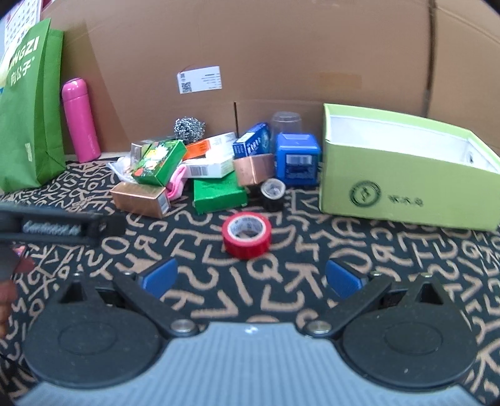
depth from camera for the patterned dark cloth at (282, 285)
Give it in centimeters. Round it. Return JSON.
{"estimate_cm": 18}
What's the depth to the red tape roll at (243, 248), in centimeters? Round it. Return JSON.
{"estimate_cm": 20}
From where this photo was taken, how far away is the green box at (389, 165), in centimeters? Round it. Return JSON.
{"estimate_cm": 20}
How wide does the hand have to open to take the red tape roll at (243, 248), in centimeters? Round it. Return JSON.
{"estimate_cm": 4}
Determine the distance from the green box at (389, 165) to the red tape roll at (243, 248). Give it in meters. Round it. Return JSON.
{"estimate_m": 0.16}
